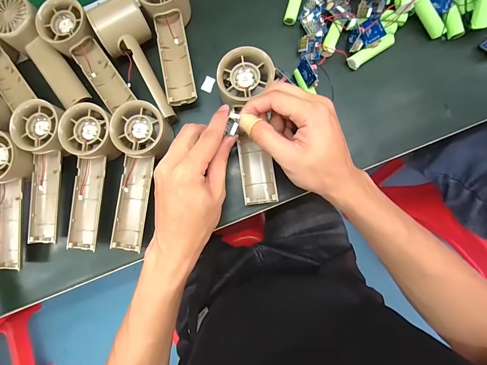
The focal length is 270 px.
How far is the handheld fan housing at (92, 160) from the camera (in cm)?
29.7
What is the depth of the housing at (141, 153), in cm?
29.1
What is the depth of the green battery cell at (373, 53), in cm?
29.6
